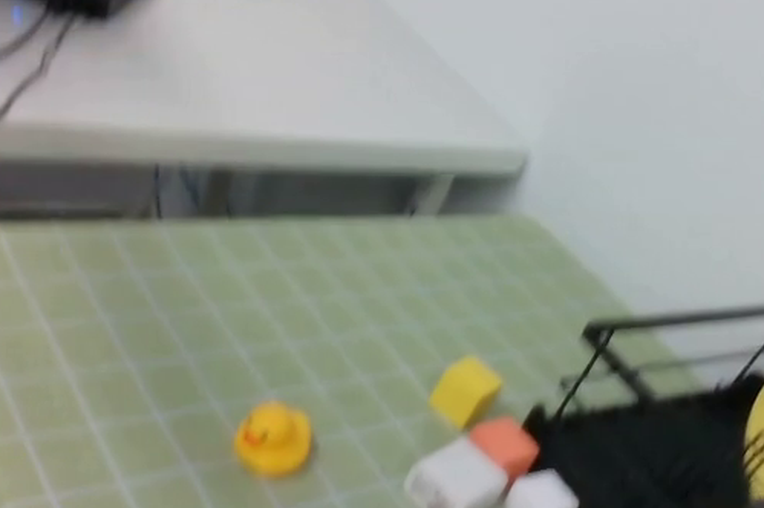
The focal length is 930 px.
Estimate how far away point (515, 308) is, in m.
0.82
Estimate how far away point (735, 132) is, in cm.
86.3
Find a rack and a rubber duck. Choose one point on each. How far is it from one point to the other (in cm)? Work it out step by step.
Rack: pixel (659, 468), depth ≈ 68.8 cm
Rubber duck: pixel (274, 438), depth ≈ 56.1 cm
Difference in the image plane ≈ 26.5 cm
Depth difference = 68.8 - 56.1 = 12.7 cm
Straight-line distance = √(difference in the image plane² + depth difference²) = √(26.5² + 12.7²) = 29.4 cm
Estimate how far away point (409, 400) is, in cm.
67.6
